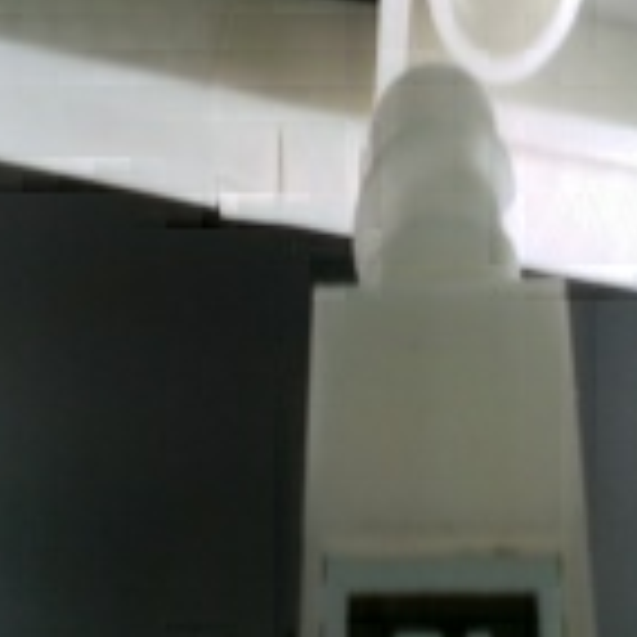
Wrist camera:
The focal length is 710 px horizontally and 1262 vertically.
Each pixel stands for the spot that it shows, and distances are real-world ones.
Point <603, 2> and point <271, 392> are 13.3 centimetres apart.
Point <168, 509> and point <6, 334> are 6.8 centimetres apart.
Point <325, 491> and point <105, 589> are 25.9 centimetres apart.
Point <105, 589> is at a depth of 31.4 centimetres.
The distance from the camera to point <271, 392> exceeds that to point <325, 491> by 17.5 centimetres.
